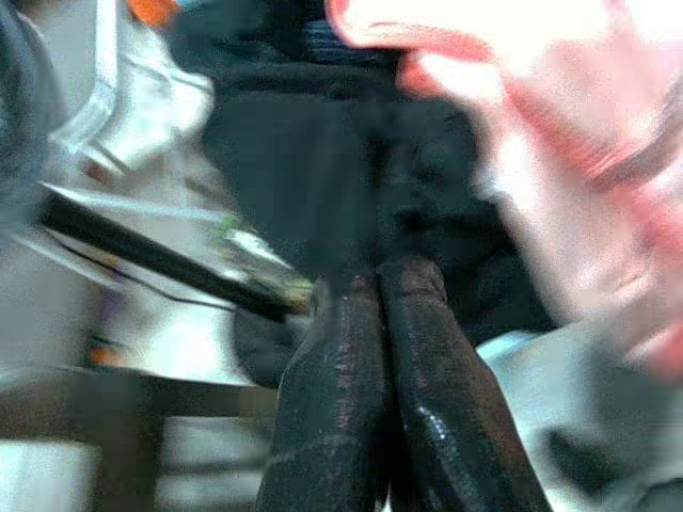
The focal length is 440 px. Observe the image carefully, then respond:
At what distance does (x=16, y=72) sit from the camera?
0.922 ft

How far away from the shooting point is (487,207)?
0.513 ft

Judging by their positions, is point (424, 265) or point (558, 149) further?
point (558, 149)

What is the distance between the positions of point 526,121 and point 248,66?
137 mm

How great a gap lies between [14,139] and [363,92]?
25.4 centimetres

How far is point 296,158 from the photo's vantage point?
0.608 ft

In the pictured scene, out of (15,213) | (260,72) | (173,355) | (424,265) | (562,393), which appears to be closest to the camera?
(424,265)

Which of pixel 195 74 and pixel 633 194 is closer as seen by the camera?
pixel 633 194

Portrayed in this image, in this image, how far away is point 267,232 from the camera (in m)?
0.187

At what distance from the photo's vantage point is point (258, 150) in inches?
7.62

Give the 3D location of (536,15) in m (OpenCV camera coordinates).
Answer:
(0.062, -0.078, 0.140)

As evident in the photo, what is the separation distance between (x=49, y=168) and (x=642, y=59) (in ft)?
1.193

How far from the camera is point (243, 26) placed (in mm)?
254

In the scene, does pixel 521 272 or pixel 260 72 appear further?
pixel 260 72

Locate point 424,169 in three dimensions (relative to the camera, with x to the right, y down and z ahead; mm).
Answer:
(29, -32, 162)

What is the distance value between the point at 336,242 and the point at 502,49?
0.089 metres

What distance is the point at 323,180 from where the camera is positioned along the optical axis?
0.176 meters

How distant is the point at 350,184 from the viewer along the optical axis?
6.72 inches

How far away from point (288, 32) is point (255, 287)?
58.1cm

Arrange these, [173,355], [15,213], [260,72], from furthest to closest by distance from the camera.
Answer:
[173,355]
[15,213]
[260,72]

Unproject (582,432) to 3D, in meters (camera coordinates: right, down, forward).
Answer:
(0.335, 0.255, 0.615)

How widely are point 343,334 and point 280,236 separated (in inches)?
4.78

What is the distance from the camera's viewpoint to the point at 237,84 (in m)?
0.211
